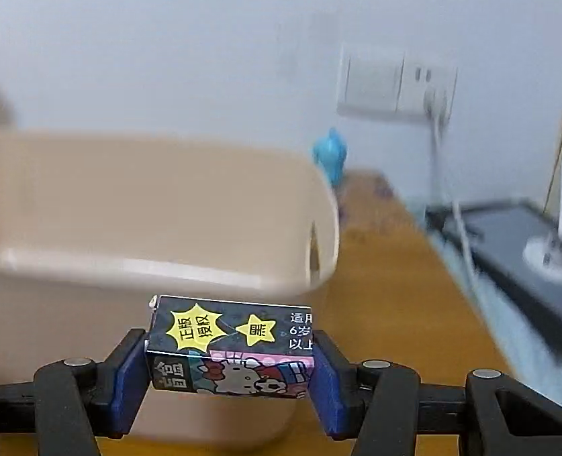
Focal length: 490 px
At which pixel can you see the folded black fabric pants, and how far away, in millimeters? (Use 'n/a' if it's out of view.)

n/a

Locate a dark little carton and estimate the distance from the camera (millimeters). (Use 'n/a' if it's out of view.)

(232, 347), 130 millimeters

